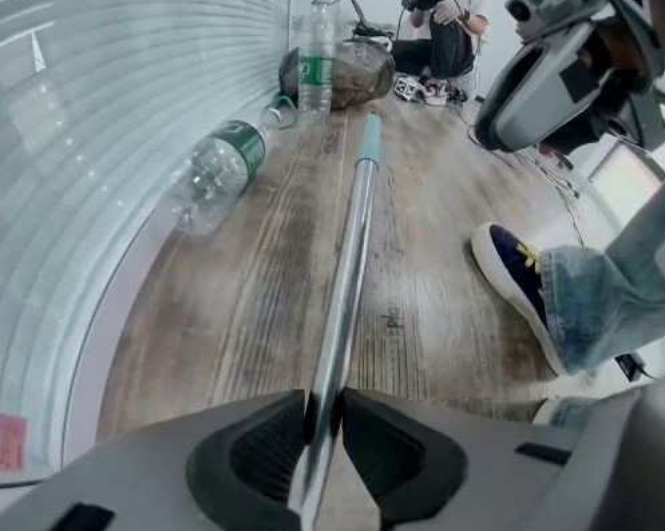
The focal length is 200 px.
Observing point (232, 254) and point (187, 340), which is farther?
point (232, 254)

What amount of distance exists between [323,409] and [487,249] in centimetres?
31.7

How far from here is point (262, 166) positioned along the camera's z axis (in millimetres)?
340

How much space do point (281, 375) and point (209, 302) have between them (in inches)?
4.21

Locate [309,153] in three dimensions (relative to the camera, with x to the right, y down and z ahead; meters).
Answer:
(-0.044, -0.227, 0.385)

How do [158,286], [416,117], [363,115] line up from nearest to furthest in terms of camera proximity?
[158,286] → [363,115] → [416,117]

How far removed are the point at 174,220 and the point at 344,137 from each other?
414mm

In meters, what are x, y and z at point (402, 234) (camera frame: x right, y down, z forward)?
(0.099, -0.045, 0.283)

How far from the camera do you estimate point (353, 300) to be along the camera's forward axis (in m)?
0.113

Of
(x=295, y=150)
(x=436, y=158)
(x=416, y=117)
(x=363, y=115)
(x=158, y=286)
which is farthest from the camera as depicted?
(x=416, y=117)

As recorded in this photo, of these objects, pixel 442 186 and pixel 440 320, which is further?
pixel 442 186

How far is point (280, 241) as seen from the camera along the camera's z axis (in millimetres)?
245

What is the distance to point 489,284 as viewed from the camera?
0.854 feet

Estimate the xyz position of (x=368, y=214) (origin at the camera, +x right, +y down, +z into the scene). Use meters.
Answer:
(0.024, -0.034, 0.135)

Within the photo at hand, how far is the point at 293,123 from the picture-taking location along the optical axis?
0.461 m

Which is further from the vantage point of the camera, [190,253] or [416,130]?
[416,130]

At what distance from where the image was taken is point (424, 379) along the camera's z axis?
17.3cm

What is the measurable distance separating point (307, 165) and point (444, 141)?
1.764 ft

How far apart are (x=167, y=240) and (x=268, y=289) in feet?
0.546

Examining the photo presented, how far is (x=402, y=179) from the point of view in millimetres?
374

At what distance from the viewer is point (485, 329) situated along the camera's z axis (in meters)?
0.215

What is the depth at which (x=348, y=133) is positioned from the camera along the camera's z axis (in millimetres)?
479
